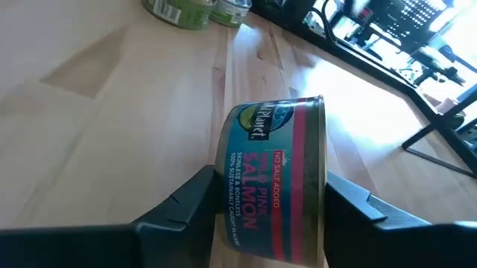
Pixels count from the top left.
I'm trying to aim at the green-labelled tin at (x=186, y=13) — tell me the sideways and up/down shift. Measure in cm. Left: 7.6 centimeters, up: 8.8 centimeters
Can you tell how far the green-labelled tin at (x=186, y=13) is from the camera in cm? 27.3 centimeters
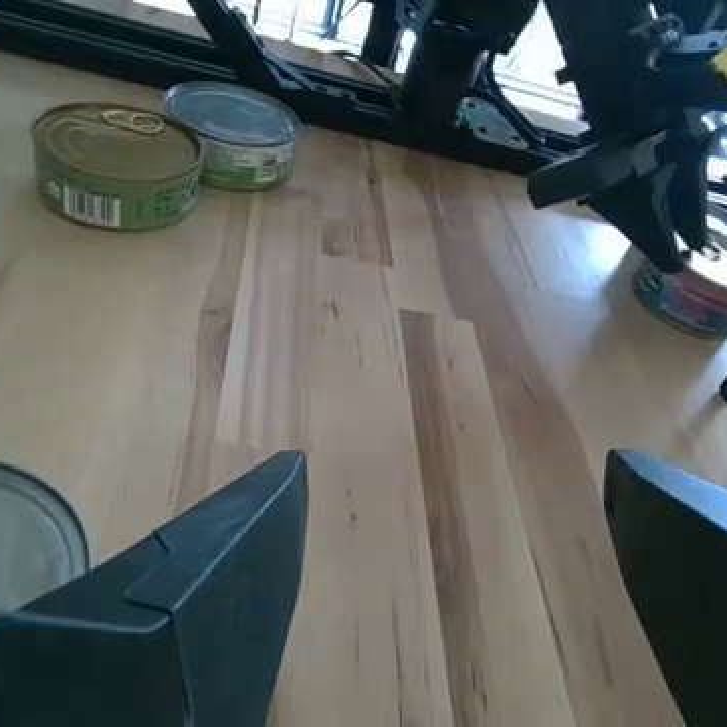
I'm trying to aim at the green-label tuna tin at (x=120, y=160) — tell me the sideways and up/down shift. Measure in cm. Left: 16.1 centimeters, up: 3.6 centimeters
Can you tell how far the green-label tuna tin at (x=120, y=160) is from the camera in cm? 34.2 centimeters
